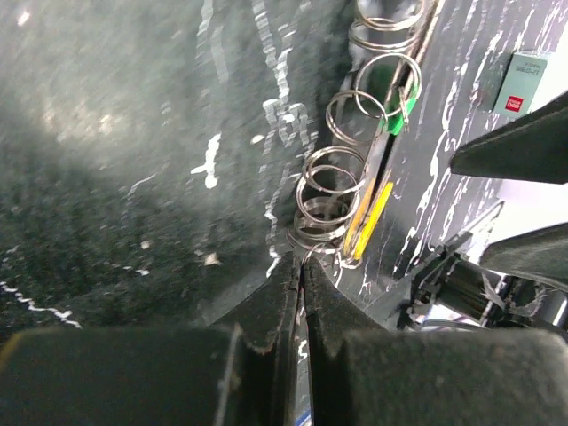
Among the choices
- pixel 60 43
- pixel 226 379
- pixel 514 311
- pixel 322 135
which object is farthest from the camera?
pixel 514 311

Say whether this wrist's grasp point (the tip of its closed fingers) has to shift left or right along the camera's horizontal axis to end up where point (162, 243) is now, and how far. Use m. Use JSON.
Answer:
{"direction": "left", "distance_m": 0.041}

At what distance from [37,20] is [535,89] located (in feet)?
1.26

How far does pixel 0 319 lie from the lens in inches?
3.36

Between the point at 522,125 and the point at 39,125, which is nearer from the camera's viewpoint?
the point at 39,125

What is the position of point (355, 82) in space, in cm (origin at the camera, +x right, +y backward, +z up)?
(2.7, -14.4, 4.9)

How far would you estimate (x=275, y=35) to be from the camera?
4.49 inches

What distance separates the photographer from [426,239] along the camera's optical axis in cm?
35.1

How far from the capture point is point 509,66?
34.1 cm

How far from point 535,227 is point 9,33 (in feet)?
2.43

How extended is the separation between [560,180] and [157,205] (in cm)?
19.0

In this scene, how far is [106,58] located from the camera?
8.1cm

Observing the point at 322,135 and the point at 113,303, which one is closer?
the point at 113,303

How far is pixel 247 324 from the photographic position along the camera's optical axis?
81mm

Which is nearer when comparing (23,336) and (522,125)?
(23,336)

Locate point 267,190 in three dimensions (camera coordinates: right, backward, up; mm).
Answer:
(-6, -139, 8)

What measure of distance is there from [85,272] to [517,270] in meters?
0.15

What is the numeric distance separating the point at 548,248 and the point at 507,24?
9.48 inches

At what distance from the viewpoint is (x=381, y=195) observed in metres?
0.21

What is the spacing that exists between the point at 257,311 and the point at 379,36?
10.7 centimetres

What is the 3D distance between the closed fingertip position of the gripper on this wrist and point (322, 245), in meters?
0.02

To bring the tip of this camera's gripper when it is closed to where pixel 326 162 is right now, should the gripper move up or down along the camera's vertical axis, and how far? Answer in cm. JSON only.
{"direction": "up", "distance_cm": 4.0}

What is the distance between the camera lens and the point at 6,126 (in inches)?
2.88

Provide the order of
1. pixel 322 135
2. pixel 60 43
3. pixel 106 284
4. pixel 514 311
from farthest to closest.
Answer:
pixel 514 311 > pixel 322 135 > pixel 106 284 > pixel 60 43

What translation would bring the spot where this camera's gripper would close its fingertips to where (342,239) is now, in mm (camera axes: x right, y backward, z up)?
(21, -30, 7)

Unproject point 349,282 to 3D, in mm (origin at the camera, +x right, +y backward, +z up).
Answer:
(41, -238, -44)

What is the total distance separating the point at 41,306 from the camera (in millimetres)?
91
